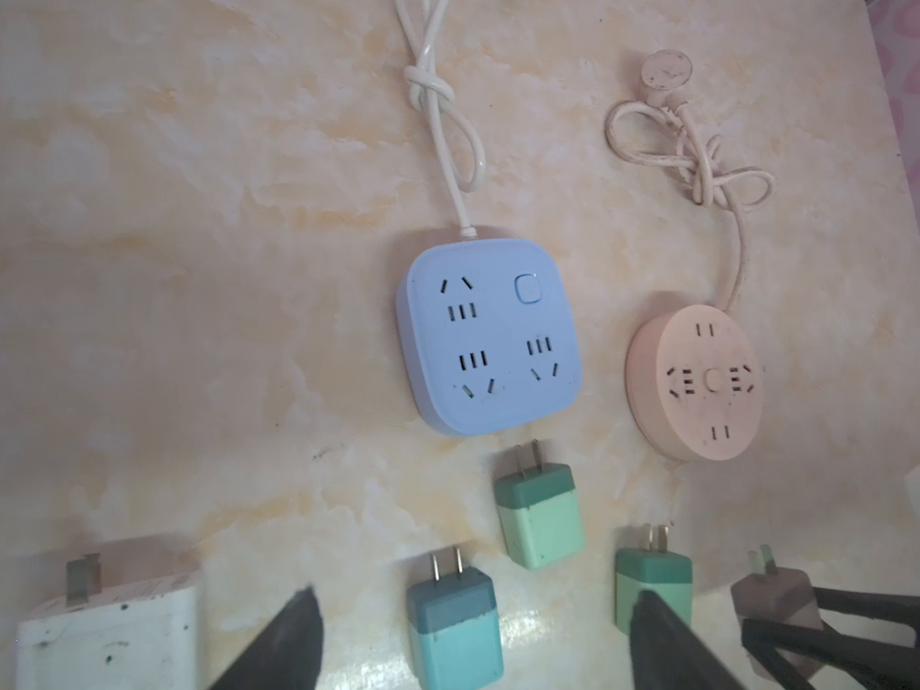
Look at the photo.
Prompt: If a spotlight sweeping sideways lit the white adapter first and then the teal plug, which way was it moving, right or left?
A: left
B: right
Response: B

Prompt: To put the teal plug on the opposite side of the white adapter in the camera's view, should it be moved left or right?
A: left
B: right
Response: A

